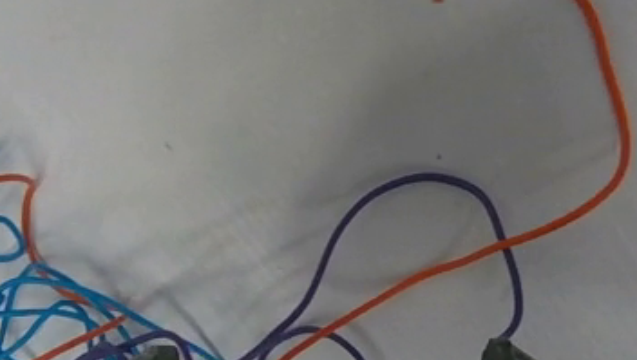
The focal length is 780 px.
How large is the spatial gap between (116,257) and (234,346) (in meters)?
0.041

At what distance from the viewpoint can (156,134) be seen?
0.201 m

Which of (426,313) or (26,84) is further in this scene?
(26,84)

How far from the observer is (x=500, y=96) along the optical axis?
165 mm

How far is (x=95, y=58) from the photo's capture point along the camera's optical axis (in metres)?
0.201

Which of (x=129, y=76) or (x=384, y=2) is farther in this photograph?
(x=129, y=76)

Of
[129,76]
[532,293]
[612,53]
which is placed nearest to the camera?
[612,53]

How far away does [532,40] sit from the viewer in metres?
0.159

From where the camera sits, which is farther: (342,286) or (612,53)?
(342,286)

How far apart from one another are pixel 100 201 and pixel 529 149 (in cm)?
11.5

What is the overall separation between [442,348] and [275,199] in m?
0.055

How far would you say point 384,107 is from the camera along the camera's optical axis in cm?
17.5

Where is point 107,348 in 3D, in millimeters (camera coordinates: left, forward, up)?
(63, 229, -50)

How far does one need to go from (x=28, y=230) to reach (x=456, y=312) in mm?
127

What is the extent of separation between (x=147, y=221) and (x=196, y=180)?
0.83 inches

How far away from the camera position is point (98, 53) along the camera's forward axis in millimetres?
200

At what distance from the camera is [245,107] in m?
0.189

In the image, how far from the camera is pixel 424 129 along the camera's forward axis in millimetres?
173

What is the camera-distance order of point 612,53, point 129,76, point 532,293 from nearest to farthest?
point 612,53 → point 532,293 → point 129,76

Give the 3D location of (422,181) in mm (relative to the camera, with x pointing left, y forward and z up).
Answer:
(-24, 177, -1)

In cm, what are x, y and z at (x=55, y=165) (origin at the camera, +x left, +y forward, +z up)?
(7.2, 21.7, 0.4)

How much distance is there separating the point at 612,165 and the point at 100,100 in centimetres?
12.5

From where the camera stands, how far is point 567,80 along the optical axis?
6.26 inches
